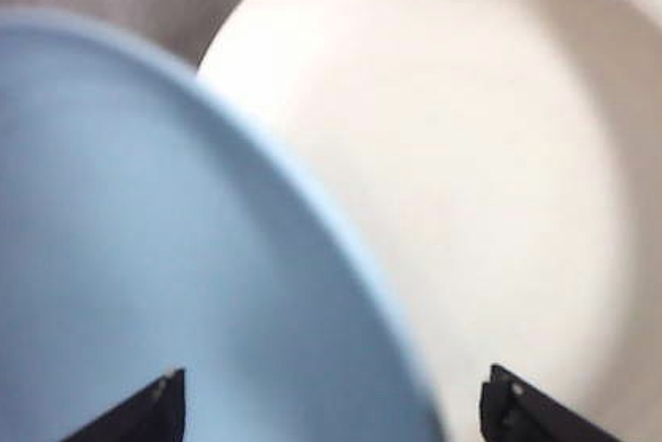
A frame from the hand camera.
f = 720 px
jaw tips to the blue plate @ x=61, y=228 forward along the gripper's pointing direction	0.071 m
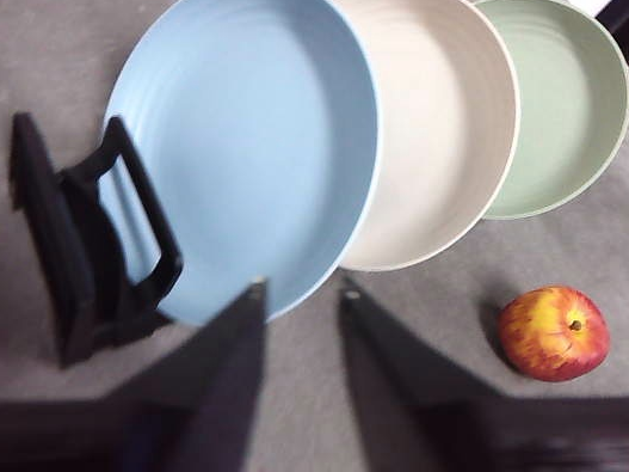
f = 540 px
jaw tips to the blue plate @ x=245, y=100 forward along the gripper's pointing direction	0.221 m
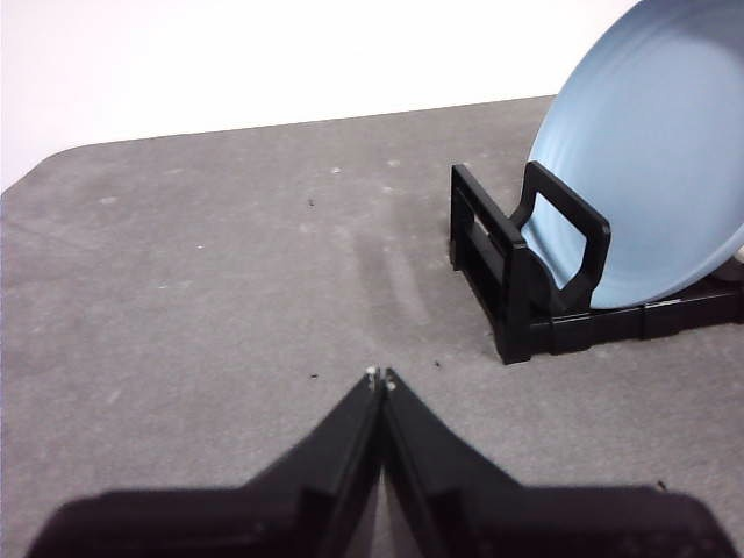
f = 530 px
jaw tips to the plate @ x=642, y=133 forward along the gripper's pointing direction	0.234 m
